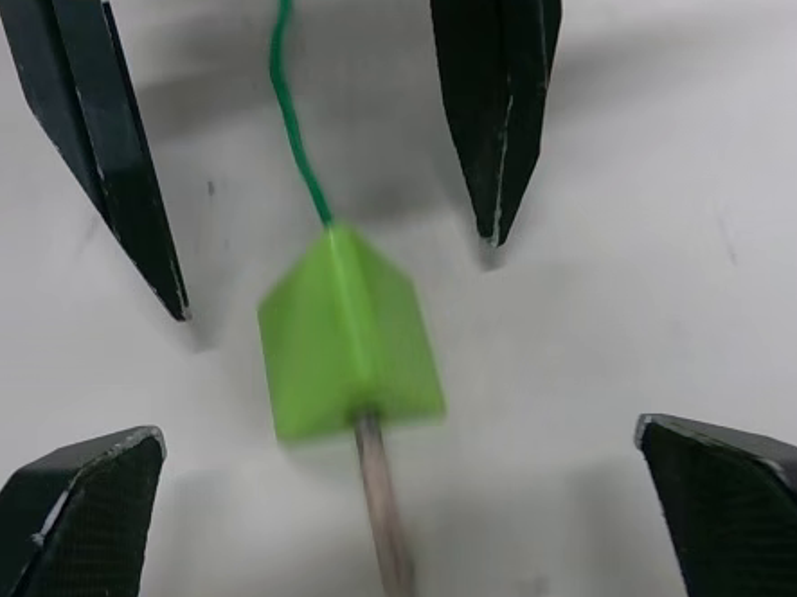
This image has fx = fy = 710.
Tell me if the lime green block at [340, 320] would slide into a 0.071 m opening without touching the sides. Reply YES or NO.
YES
